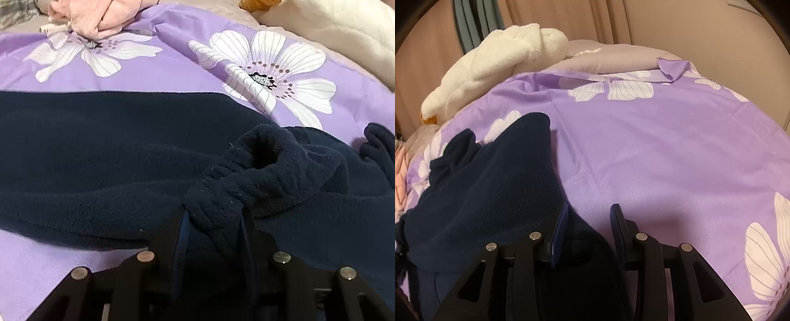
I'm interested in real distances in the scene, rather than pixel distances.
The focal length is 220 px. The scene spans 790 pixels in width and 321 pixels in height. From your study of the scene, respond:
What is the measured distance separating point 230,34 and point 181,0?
17.4 cm

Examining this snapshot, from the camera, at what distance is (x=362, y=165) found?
0.169 m

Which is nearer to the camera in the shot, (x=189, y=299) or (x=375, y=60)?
(x=189, y=299)

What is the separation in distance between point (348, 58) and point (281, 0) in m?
0.175

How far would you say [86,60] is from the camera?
0.239 m

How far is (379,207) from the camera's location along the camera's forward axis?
13.6 centimetres

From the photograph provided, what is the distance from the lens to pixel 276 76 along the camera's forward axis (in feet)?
1.019

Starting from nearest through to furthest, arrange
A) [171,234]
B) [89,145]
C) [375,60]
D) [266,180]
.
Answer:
1. [171,234]
2. [266,180]
3. [89,145]
4. [375,60]

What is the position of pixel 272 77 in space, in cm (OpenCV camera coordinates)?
(11.2, -12.8, 31.1)

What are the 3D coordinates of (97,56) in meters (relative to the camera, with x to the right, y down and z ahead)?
(-0.143, -0.145, 0.268)

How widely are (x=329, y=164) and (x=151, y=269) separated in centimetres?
11.4

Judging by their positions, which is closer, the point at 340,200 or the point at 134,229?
the point at 134,229

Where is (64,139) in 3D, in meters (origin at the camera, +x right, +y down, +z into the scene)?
(-0.097, -0.015, 0.140)

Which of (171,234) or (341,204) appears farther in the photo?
(341,204)

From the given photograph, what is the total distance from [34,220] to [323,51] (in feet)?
1.401

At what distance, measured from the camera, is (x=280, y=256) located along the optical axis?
73 millimetres

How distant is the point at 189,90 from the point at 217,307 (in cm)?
21.1

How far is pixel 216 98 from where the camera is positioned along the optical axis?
0.591 feet

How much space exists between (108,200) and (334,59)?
38.4cm

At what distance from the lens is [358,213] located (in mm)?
129

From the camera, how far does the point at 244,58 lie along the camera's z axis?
1.038 feet

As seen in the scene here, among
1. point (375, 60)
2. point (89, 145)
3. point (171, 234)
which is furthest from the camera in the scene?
point (375, 60)

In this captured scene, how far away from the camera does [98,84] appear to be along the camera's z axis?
217mm
